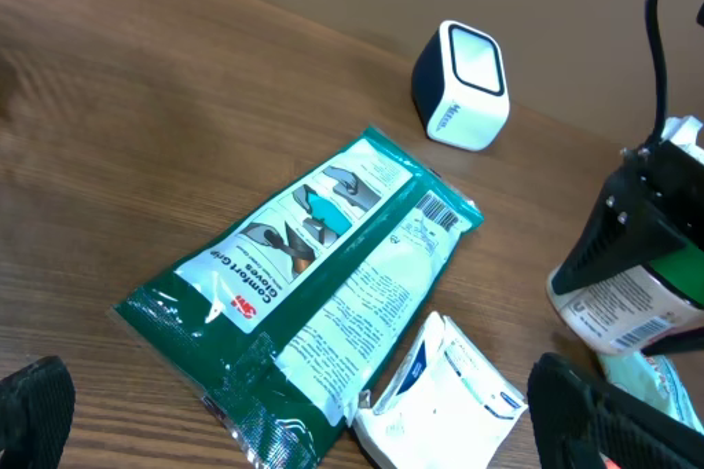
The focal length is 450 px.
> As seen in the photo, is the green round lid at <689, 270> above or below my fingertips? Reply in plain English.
In the photo, the green round lid at <689, 270> is above the fingertips.
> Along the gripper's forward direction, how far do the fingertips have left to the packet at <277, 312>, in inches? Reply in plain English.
The fingertips would come level with the packet at <277, 312> after a forward move of 5.9 in.
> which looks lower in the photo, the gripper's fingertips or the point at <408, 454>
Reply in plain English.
In the photo, the point at <408, 454> appears lower than the gripper's fingertips.
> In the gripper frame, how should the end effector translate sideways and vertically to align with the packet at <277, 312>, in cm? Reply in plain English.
In the gripper's own frame, pointing the fingers straight at the packet at <277, 312> calls for a shift of 1.5 cm left and 9.8 cm down.
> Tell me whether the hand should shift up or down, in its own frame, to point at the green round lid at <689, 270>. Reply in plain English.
In gripper coordinates, the vertical direction toward the green round lid at <689, 270> is down.
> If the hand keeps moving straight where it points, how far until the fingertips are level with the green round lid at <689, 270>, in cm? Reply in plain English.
The gripper's remaining advance to be level with the green round lid at <689, 270> is 12.6 cm.
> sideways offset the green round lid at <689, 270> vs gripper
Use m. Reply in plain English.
Relative to the jaws, the side-to-side position of the green round lid at <689, 270> is 0.203 m right.
